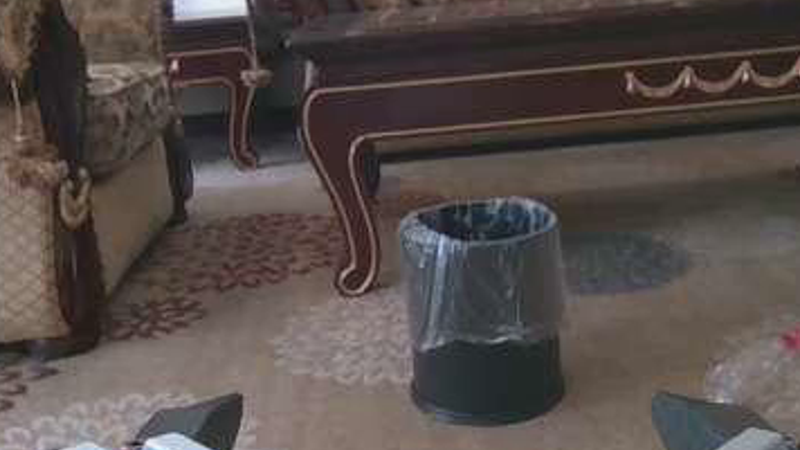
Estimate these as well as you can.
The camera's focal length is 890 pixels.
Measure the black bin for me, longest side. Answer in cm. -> 33.3 centimetres
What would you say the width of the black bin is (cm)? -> 20.7 centimetres
